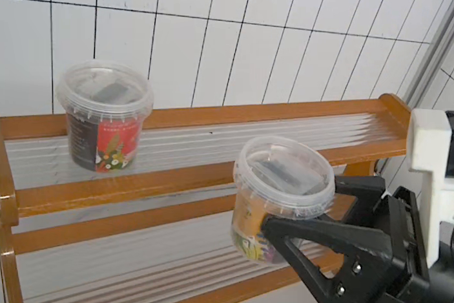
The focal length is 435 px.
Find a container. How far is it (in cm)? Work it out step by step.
Pixel: (283, 186)
Opposite edges: (236, 198), (333, 202)
Size in the image = √((333 − 236)² + (202 − 198)²) = 97 px
Actual size ≈ 6.2 cm
Distance = focal length × actual size / size in the image = 435 × 6.2 / 97 = 27.8 cm
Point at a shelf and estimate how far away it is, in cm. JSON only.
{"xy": [118, 185], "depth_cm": 34.7}
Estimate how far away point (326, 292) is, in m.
0.273
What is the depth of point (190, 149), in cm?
41.4
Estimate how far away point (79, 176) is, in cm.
34.5
